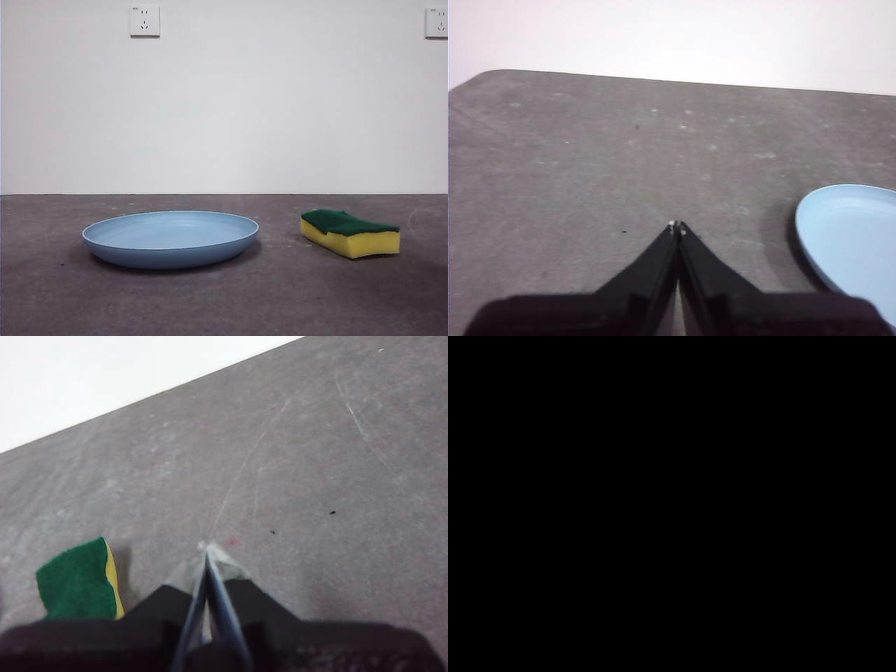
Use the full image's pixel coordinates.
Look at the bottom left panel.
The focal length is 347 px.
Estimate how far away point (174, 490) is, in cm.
41.0
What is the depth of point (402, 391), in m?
0.403
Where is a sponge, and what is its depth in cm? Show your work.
Position in the image: (78, 581)
Edges: (39, 592), (117, 576)
Span in the image = sqrt((117 - 39)**2 + (592 - 576)**2) = 80 px
Real span ~ 6.5 cm
Depth = focal length * real span / span in the image = 347 * 6.5 / 80 = 28.2 cm
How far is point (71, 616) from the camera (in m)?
0.259
